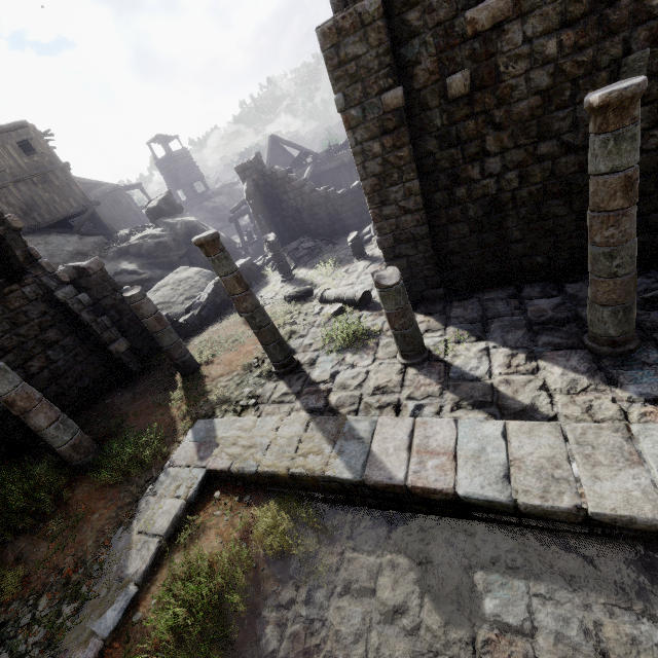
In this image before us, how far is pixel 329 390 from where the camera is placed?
297 inches

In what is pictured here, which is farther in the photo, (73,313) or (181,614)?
(73,313)

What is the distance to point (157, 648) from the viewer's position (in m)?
4.46

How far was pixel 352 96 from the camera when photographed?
684 centimetres

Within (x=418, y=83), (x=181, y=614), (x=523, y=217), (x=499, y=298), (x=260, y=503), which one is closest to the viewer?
(x=181, y=614)

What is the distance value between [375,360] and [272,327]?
2.69 m

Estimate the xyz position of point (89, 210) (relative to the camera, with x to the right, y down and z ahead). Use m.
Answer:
(-17.82, -8.85, 24.53)

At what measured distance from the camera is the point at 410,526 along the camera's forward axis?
473 cm

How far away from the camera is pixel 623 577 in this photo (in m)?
3.54

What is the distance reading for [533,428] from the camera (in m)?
4.65

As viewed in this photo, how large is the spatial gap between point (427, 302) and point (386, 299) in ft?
10.4

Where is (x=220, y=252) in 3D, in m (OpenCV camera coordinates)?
(-2.36, -1.67, 7.16)

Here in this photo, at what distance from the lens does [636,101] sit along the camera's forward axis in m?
3.87

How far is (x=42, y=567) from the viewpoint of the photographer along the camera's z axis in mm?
5789

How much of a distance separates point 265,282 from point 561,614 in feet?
51.5

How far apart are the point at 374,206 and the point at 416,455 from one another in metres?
5.86

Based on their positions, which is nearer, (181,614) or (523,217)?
(181,614)

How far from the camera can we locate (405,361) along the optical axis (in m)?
7.26

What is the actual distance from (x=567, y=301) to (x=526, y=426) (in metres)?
3.97

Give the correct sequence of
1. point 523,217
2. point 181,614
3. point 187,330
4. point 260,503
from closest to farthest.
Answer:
point 181,614 → point 260,503 → point 523,217 → point 187,330

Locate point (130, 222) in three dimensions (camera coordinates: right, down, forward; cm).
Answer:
(-2364, -1264, 3909)

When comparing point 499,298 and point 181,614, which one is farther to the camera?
point 499,298

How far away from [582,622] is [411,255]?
7180 mm
